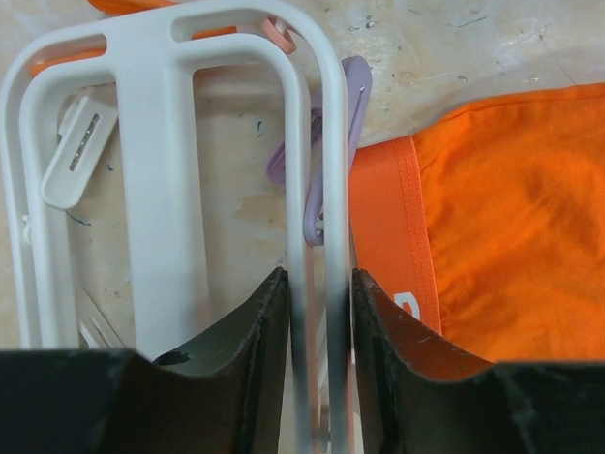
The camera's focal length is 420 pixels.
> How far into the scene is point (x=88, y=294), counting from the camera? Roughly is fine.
~19 cm
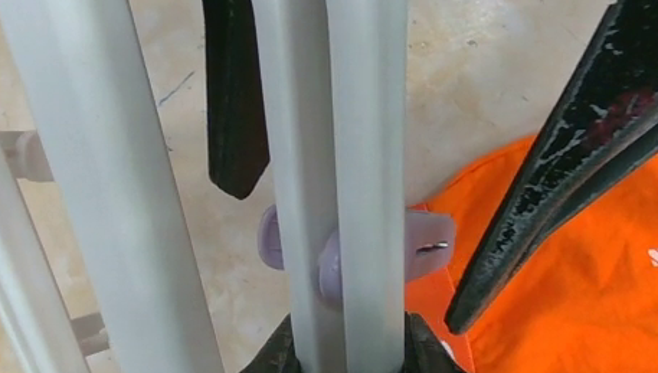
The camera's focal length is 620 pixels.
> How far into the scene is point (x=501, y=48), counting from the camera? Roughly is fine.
~28 cm
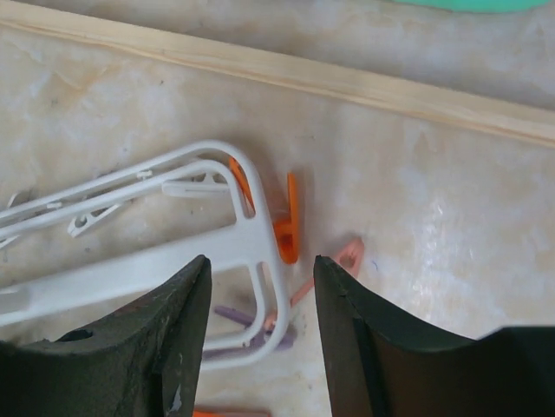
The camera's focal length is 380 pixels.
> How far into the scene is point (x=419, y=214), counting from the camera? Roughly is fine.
~24 cm
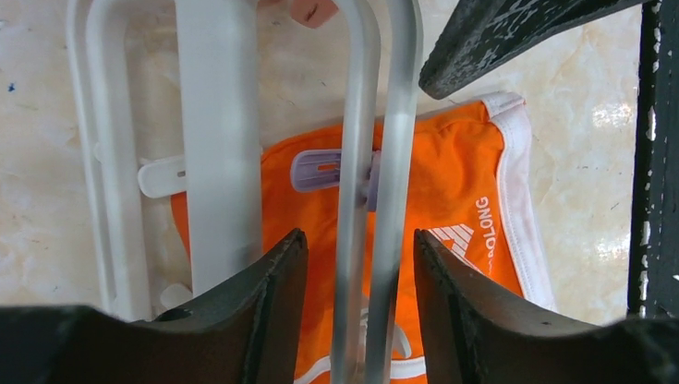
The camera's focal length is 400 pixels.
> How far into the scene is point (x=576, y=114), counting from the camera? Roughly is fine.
~21 cm
